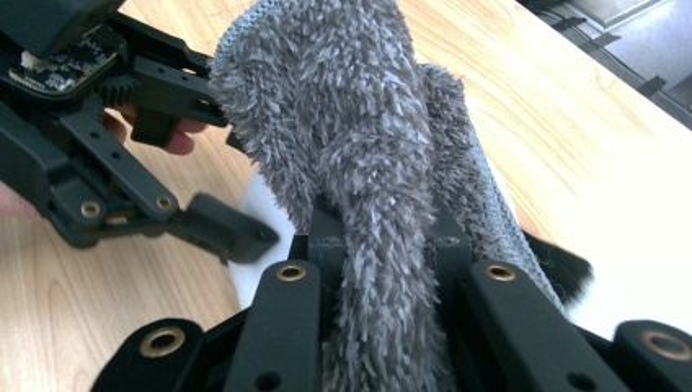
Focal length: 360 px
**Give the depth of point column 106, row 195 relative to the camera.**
~12.1 centimetres

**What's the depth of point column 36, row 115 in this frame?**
~12.1 centimetres

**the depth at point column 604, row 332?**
~21.6 centimetres

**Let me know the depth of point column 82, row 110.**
~12.8 centimetres

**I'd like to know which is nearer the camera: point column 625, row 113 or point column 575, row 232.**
point column 575, row 232

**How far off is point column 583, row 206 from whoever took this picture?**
~25.8 centimetres

